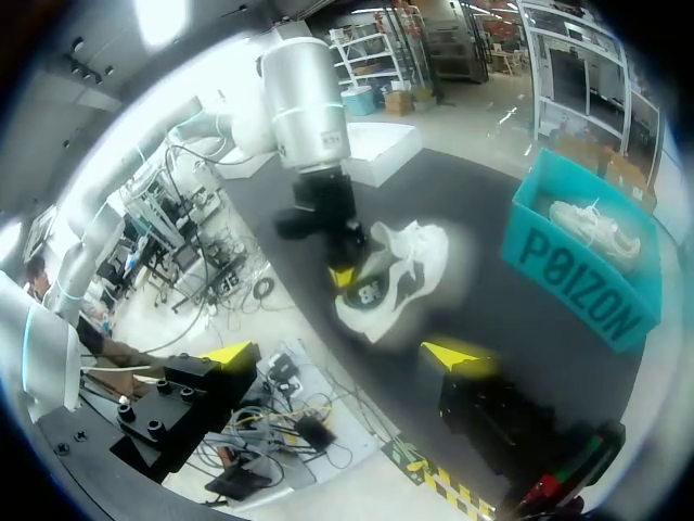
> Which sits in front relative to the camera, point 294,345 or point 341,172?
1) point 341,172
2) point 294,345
1)
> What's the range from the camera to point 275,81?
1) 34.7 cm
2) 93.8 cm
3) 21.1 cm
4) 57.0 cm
3)
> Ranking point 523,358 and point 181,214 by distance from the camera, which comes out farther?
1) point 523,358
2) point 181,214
2)
